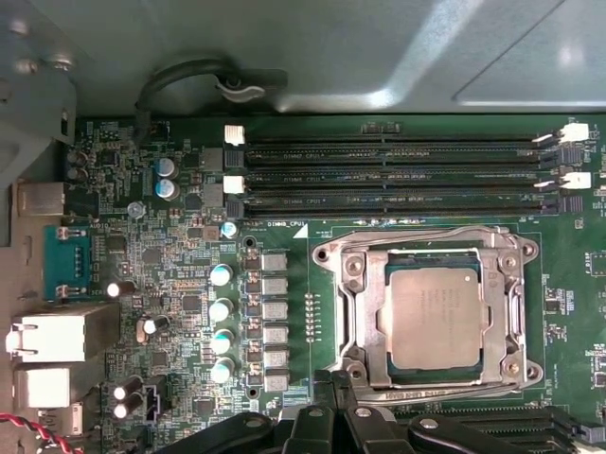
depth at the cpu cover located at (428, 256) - 0.165 m
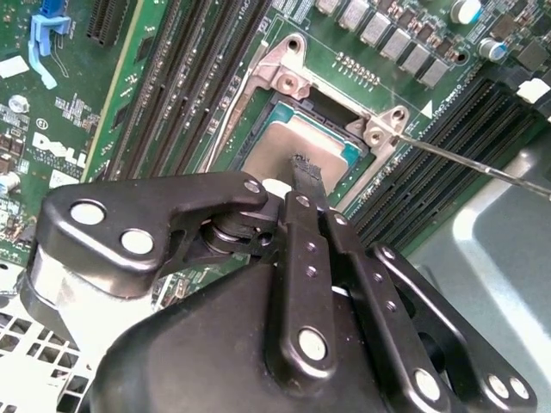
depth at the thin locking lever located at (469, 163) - 0.113 m
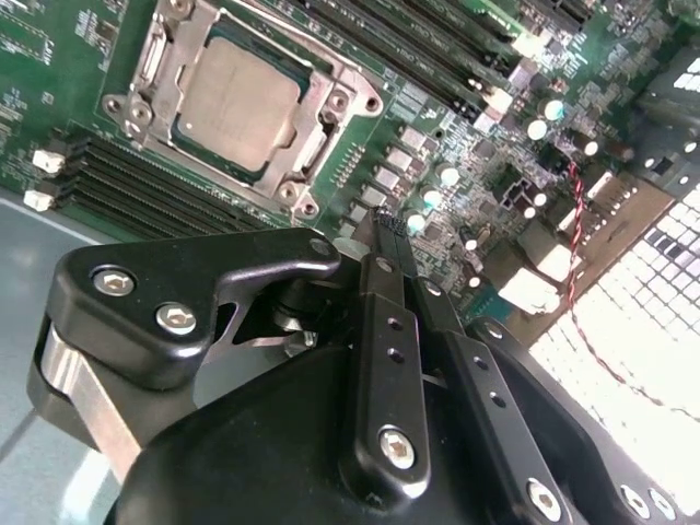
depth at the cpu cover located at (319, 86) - 0.172 m
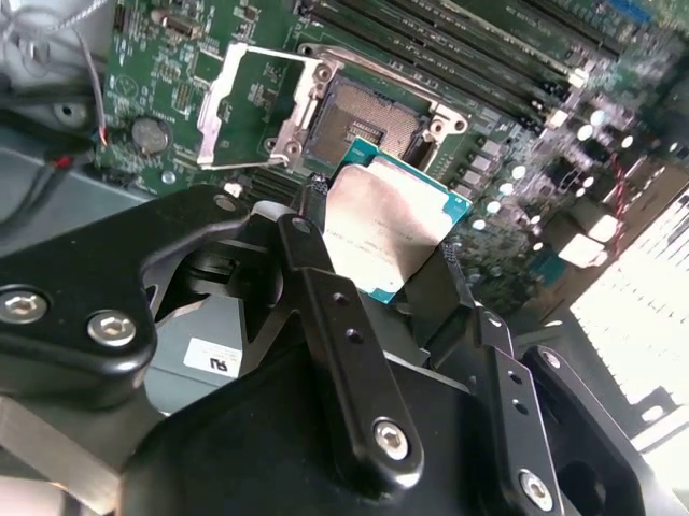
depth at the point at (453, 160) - 0.258 m
